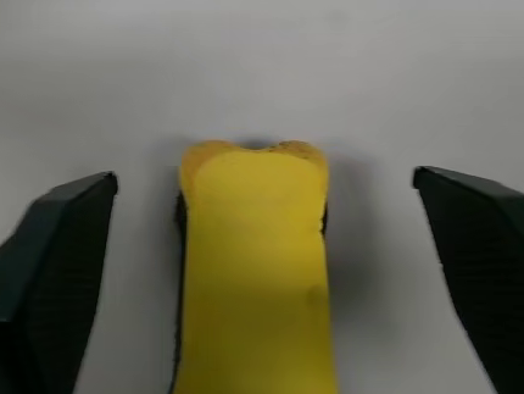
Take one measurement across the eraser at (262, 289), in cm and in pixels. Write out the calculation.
True size ≈ 3.2 cm
Endpoints: (180, 289), (328, 289)
Size in pixels = 328 − 180 = 148 px
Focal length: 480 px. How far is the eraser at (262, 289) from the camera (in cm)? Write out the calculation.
Distance = focal length × true size ÷ size in pixels = 480 × 3.2 ÷ 148 = 10.4 cm
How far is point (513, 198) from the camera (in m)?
0.08
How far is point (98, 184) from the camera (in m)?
0.09
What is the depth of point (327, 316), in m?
0.10
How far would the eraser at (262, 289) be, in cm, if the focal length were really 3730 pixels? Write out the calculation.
Distance = focal length × true size ÷ size in pixels = 3730 × 3.2 ÷ 148 = 80.6 cm
